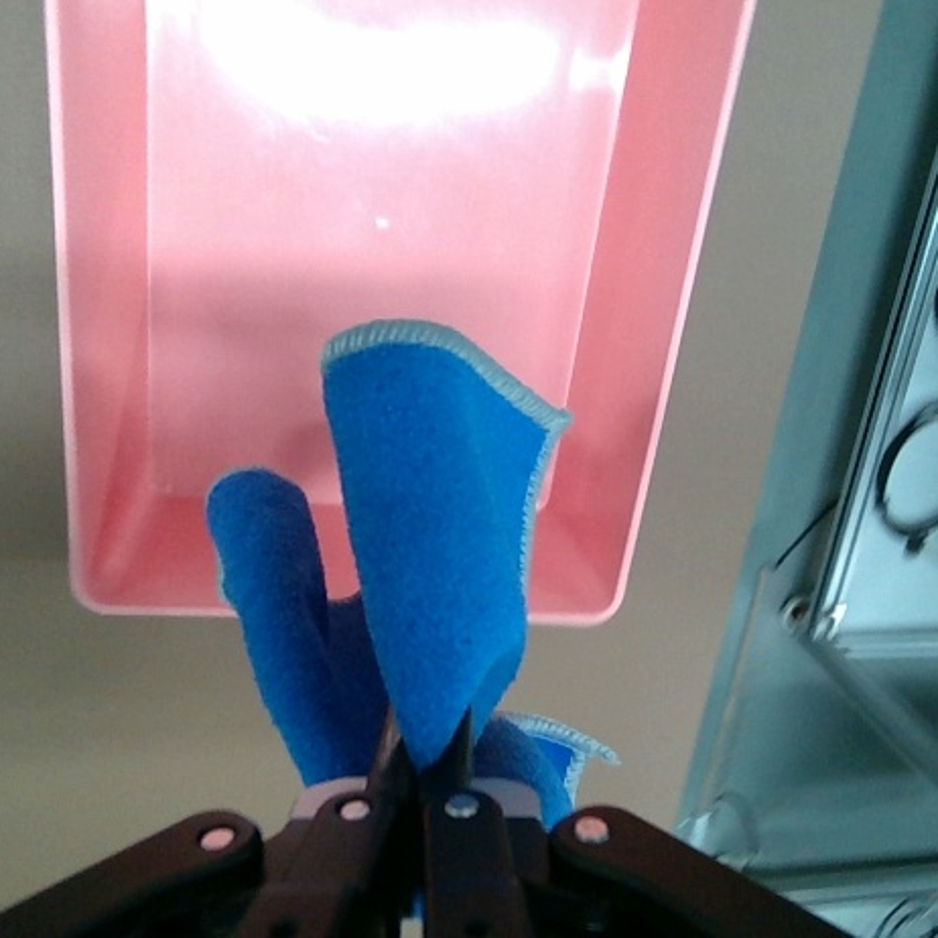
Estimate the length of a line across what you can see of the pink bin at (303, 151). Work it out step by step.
Real size ≈ 23.8 cm
Opposite edges: (59, 294), (689, 294)
Apparent size = 689 - 59 = 630 px
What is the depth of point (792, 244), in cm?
41.9
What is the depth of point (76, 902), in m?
0.095
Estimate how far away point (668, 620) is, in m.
0.499
